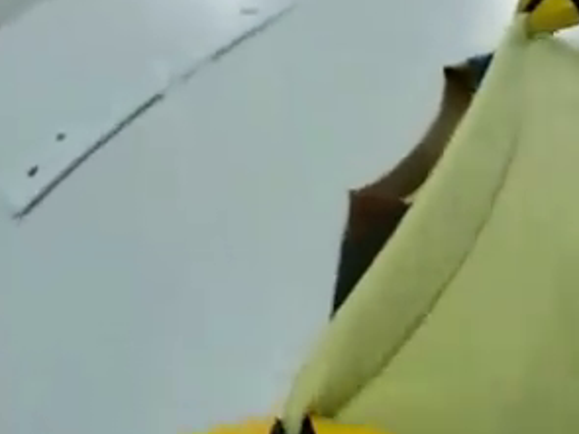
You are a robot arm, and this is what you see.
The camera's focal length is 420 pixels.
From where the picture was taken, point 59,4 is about 535 millimeters away.
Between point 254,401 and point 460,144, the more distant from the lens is point 460,144.
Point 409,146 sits 202 millimeters from the camera.
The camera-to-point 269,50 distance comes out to 289 millimeters.
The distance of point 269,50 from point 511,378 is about 262 millimeters.
